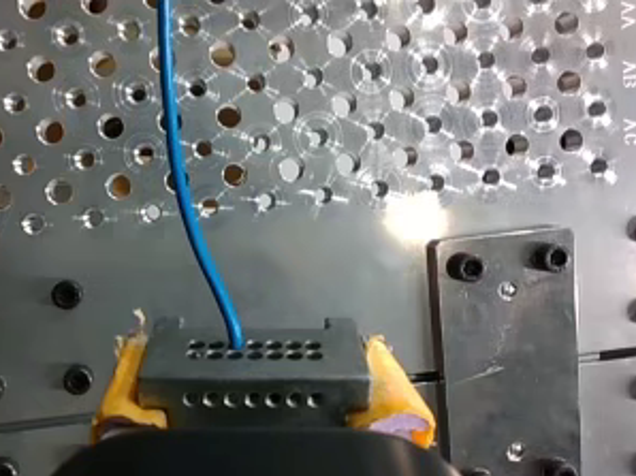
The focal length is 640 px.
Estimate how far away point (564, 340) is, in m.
0.234
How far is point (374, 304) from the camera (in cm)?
23.2
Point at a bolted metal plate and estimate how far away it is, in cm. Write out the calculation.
Location: (509, 357)
Edges: (439, 369), (578, 362)
Size in pixels = sqrt((578 - 439)^2 + (369 - 362)^2) = 139 px
True size: about 5.1 cm
Depth = focal length * true size / size in pixels = 640 * 5.1 / 139 = 23.5 cm
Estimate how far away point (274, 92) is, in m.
0.220
